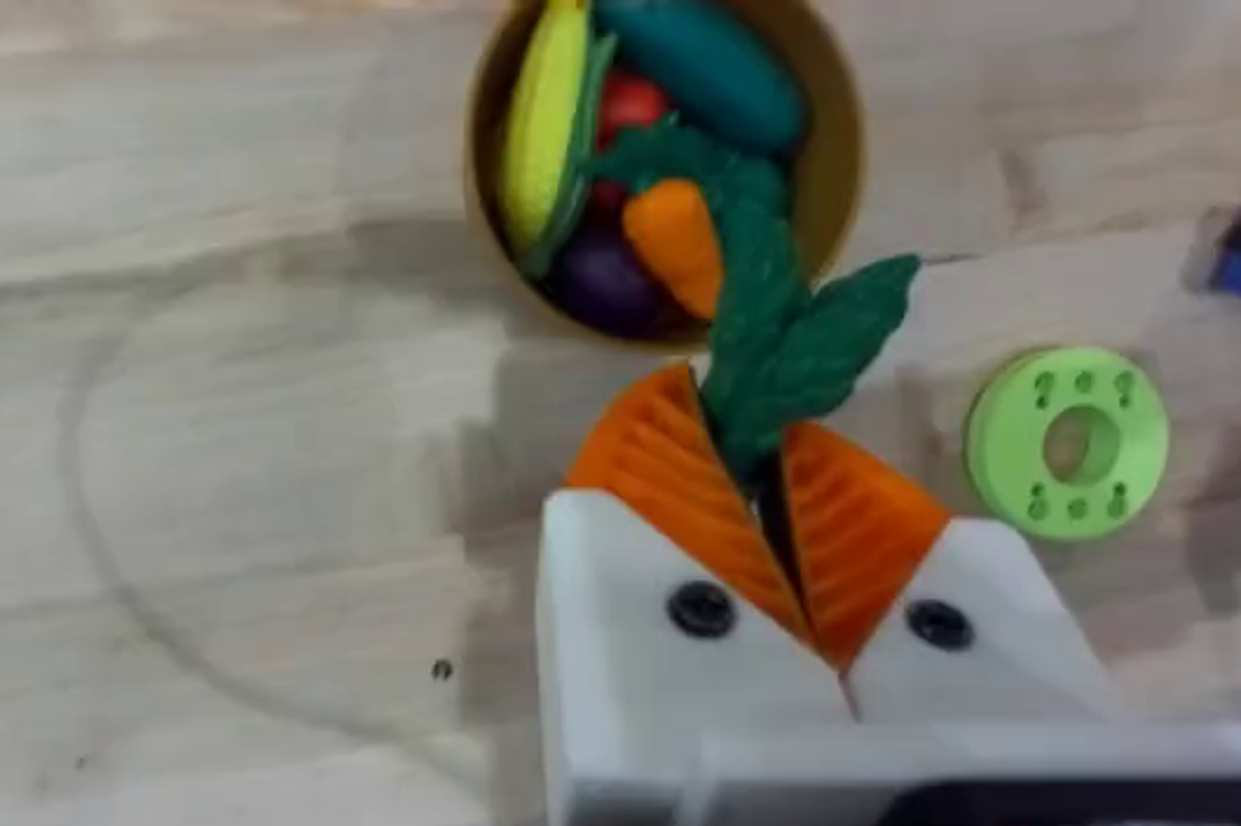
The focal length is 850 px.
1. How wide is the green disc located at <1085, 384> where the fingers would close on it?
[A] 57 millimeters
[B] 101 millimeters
[B]
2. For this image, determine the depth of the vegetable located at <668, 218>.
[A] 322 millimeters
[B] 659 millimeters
[A]
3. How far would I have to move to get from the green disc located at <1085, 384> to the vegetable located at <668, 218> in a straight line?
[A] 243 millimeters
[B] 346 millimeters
[A]
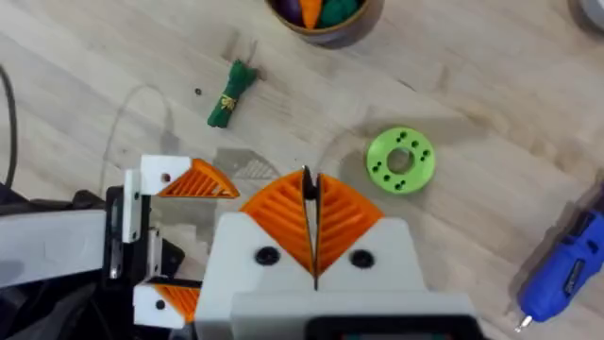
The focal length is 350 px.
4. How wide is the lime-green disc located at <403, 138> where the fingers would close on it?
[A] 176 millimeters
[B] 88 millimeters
[B]
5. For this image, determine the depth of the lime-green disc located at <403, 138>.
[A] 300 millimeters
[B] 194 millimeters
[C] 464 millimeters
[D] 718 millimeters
[C]
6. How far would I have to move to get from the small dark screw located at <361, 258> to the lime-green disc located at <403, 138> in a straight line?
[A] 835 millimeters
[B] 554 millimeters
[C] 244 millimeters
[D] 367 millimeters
[D]
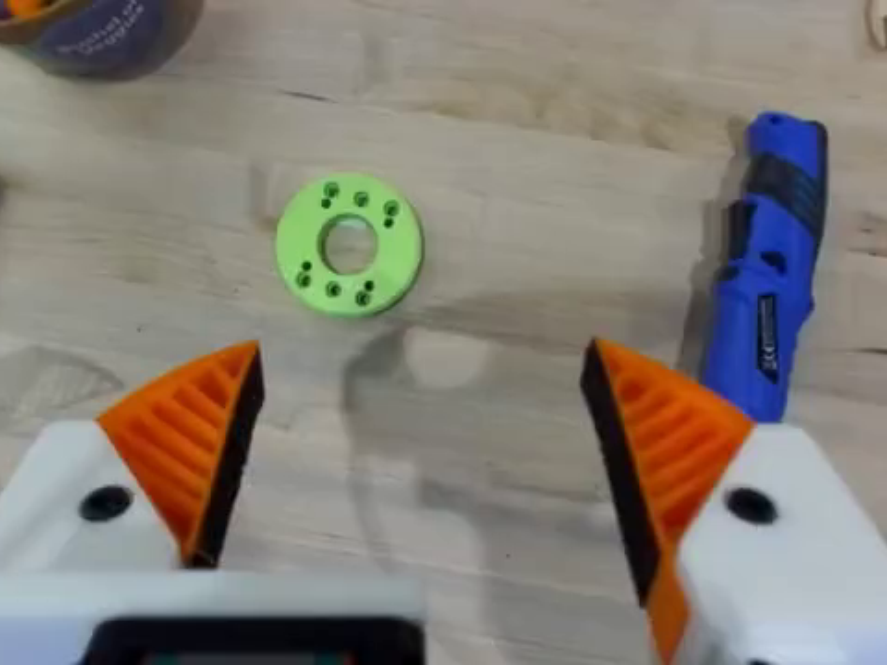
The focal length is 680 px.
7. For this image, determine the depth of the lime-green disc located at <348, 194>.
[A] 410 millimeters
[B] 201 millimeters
[A]
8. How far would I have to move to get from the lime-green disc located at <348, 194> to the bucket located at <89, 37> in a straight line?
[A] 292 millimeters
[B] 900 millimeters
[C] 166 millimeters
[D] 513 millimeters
[C]
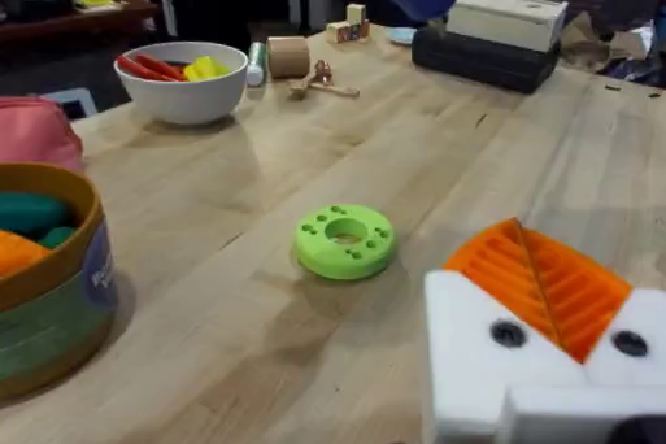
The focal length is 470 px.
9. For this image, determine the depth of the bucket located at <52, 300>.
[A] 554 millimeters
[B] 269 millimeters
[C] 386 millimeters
[B]
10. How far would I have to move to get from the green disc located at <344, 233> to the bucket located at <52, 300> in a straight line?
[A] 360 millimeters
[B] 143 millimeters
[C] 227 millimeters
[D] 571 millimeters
[C]
